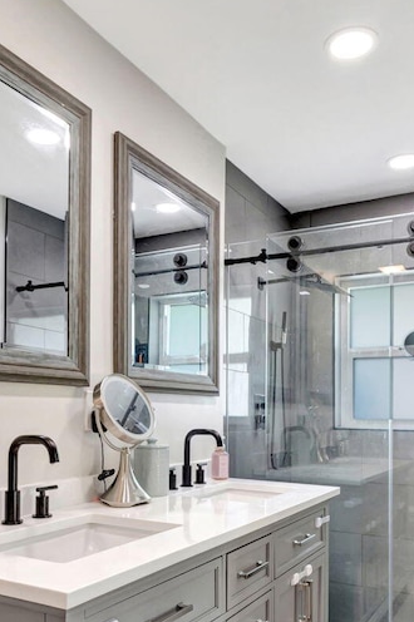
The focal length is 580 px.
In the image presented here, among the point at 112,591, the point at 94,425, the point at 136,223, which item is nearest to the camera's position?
the point at 112,591

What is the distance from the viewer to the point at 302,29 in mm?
2032

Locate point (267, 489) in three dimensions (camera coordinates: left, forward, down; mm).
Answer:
(-249, 2264, 735)

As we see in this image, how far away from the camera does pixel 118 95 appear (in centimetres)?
214

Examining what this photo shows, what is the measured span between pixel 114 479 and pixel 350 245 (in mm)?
1601

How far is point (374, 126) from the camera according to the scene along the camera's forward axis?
2644 millimetres

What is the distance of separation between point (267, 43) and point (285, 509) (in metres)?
1.55

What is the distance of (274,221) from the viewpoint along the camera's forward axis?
350 cm

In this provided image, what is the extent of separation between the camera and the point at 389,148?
2.86 metres

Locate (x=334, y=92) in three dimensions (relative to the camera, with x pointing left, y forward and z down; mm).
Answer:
(-495, 2390, -825)

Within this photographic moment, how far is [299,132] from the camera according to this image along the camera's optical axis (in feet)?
8.87

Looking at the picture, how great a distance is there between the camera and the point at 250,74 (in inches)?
90.0

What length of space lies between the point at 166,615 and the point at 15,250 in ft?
3.44

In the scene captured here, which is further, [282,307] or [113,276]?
[282,307]

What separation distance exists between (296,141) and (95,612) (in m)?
2.30

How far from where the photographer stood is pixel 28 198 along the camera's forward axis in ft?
5.64

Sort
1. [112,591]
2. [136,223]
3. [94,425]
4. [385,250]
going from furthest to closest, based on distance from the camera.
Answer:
[385,250] → [136,223] → [94,425] → [112,591]

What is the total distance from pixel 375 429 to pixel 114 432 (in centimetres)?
133

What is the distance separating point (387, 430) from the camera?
8.32ft

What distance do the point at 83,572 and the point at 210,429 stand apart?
1493 millimetres

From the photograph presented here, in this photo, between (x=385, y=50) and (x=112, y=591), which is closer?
(x=112, y=591)

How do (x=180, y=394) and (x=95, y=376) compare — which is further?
(x=180, y=394)

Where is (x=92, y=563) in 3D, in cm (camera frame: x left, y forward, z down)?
(23, 109, 51)
